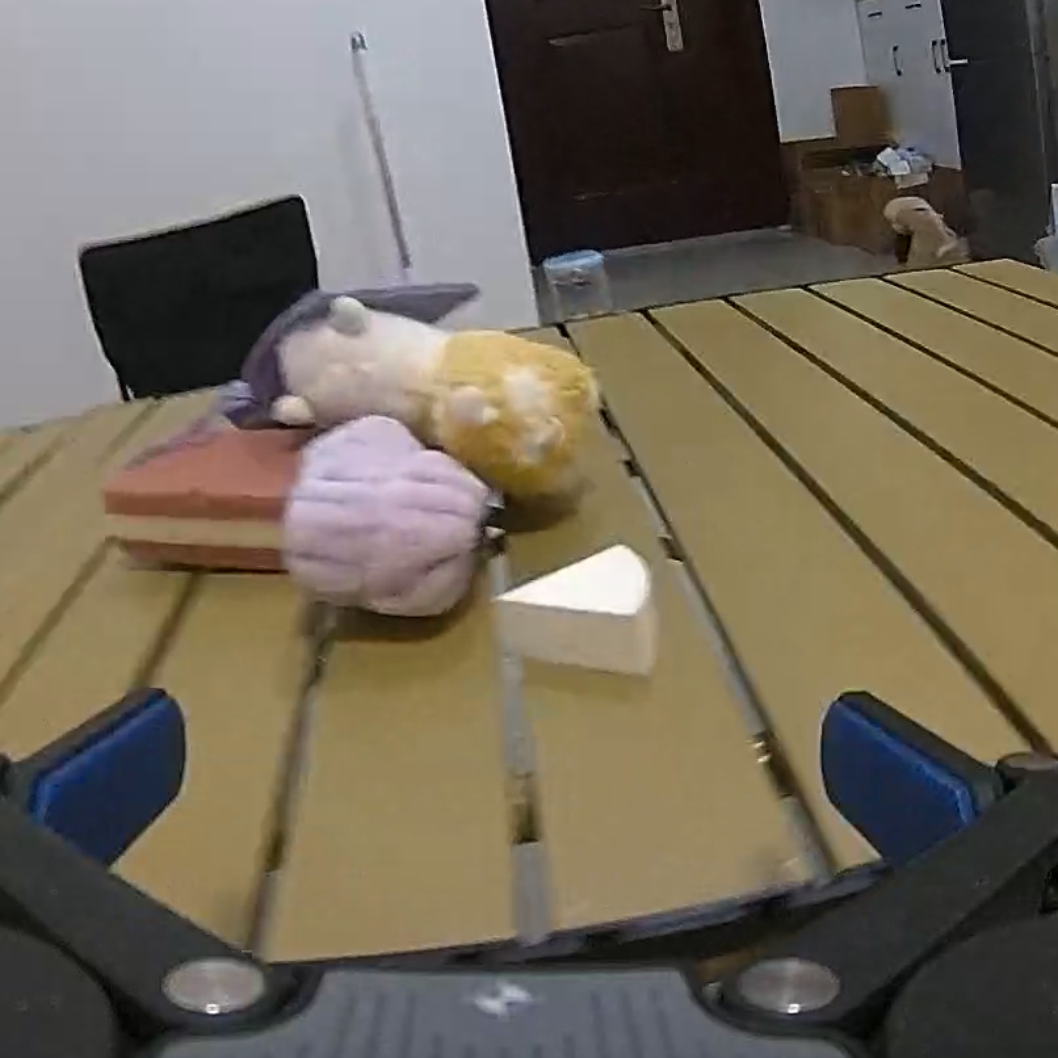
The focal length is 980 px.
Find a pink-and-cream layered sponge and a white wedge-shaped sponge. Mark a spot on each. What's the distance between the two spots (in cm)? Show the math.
Pink-and-cream layered sponge: pixel (197, 511), depth ≈ 35.5 cm
White wedge-shaped sponge: pixel (580, 609), depth ≈ 25.6 cm
Gap across the image ≈ 13.8 cm
Depth gap = 35.5 - 25.6 = 9.9 cm
Distance = sqrt(gap across the image^2 + depth gap^2) = sqrt(13.8^2 + 9.9^2) = 17.0 cm
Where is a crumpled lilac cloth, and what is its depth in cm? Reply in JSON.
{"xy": [387, 517], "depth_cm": 28.0}
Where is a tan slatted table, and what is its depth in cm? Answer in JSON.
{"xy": [1031, 469], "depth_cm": 32.5}
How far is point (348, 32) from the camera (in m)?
1.66
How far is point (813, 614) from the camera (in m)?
0.27
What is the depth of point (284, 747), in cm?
24.9
